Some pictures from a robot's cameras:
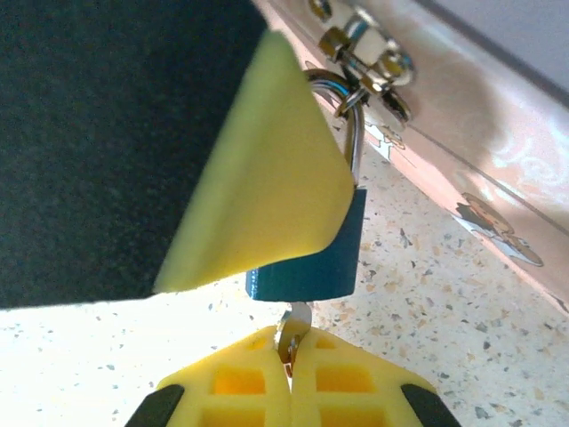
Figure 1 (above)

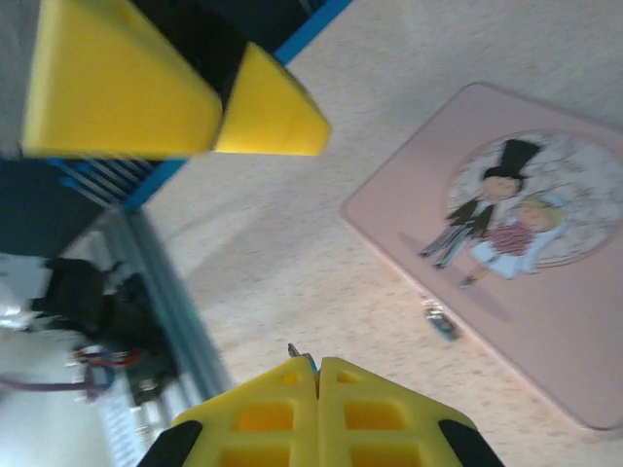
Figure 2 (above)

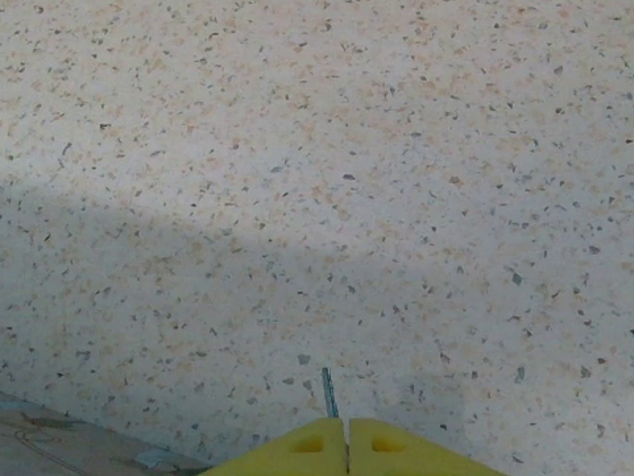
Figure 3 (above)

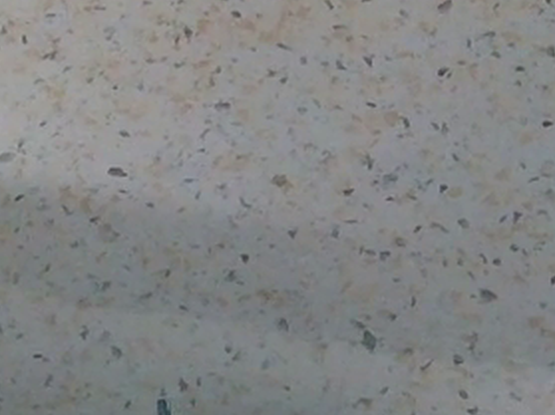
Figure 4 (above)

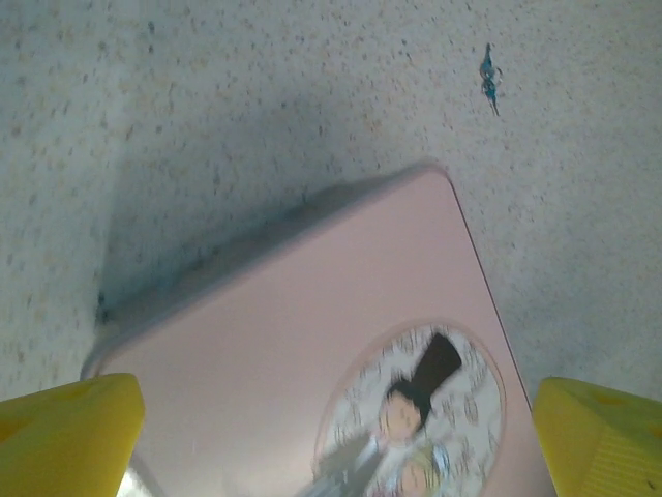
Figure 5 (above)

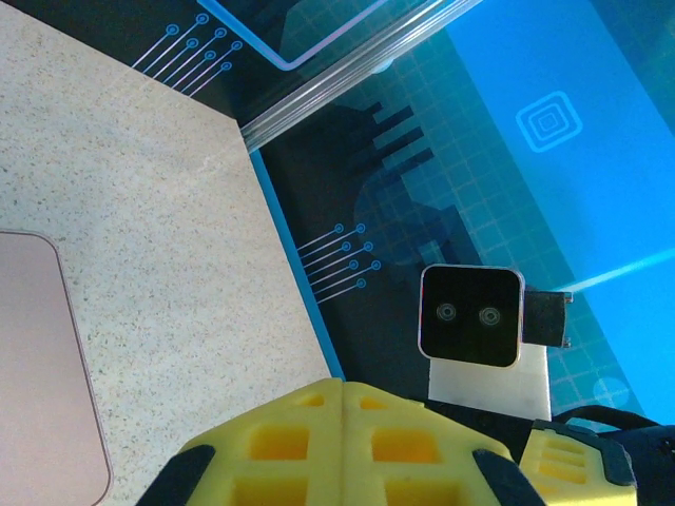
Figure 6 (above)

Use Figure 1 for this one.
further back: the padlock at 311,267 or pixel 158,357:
pixel 158,357
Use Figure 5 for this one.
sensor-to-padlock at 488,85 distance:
0.332 m
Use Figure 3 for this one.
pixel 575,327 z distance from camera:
0.165 m
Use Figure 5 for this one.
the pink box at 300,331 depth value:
0.161 m
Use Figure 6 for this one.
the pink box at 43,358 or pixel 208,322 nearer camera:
the pink box at 43,358
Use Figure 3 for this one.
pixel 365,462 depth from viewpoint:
0.073 m
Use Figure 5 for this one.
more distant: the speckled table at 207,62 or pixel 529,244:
pixel 529,244
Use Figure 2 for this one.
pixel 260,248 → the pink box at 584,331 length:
0.357 m
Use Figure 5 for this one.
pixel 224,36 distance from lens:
0.226 m
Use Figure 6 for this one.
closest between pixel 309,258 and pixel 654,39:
pixel 654,39
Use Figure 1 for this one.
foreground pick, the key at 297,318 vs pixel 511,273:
the key at 297,318
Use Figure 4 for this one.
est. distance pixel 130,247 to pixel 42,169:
0.030 m
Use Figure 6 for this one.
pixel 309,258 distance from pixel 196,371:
0.375 m
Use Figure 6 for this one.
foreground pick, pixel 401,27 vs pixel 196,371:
pixel 196,371
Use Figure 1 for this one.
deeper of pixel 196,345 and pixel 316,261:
pixel 196,345
